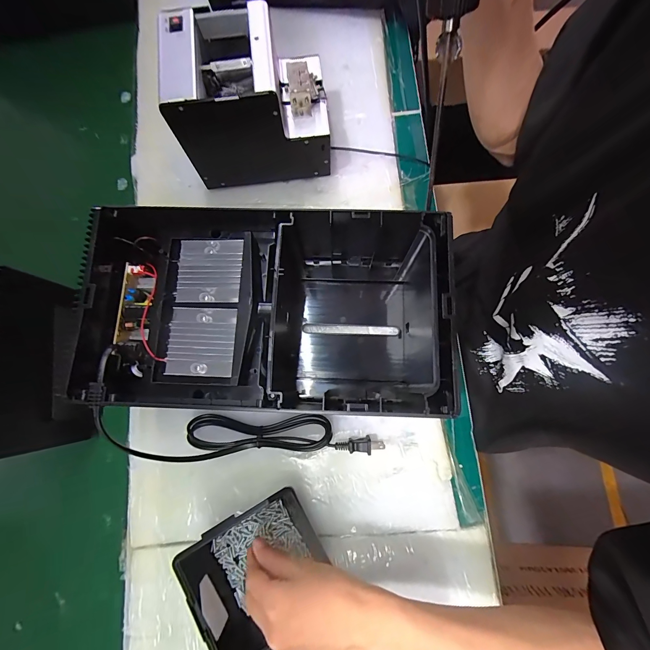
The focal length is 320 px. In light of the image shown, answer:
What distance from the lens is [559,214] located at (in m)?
0.29

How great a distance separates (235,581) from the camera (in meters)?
0.36

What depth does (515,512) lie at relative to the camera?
1066mm

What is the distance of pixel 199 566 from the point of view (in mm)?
354

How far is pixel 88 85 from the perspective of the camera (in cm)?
67.8

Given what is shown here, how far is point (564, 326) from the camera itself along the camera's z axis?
261mm

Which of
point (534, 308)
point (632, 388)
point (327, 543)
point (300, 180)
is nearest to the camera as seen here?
point (632, 388)

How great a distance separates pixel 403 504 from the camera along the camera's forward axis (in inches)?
14.91

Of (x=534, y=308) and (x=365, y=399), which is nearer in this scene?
(x=534, y=308)

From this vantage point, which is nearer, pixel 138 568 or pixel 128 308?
pixel 128 308

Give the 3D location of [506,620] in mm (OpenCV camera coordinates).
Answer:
(149, 242, 259)

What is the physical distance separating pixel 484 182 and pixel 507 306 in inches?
23.12

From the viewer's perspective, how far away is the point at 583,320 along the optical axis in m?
0.24

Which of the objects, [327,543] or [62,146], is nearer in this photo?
[327,543]

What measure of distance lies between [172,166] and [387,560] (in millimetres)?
599

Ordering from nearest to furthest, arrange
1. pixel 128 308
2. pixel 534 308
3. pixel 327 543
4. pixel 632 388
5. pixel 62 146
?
pixel 632 388, pixel 534 308, pixel 128 308, pixel 327 543, pixel 62 146

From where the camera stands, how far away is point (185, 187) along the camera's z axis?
0.47m

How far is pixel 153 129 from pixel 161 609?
649 mm

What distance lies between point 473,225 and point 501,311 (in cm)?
55.6

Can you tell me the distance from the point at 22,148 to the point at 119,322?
828 mm

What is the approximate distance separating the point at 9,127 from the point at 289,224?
0.89 m

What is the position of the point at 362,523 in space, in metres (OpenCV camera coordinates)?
(0.045, 0.236, 0.376)

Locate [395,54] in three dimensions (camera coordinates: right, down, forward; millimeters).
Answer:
(113, -434, 507)
